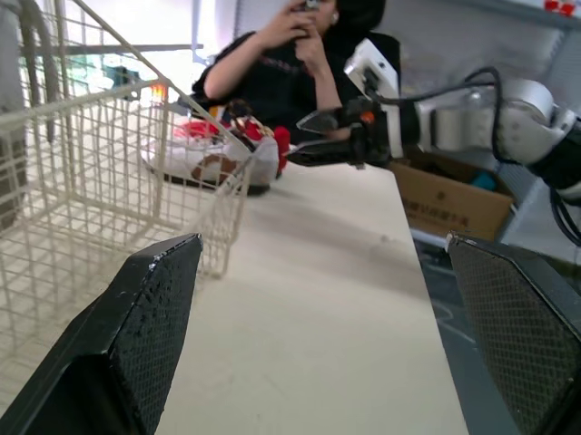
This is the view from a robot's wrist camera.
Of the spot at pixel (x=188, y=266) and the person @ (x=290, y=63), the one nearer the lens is the spot at pixel (x=188, y=266).
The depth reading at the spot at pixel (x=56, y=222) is twenty-seven centimetres.
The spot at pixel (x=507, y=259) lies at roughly eight centimetres from the camera.
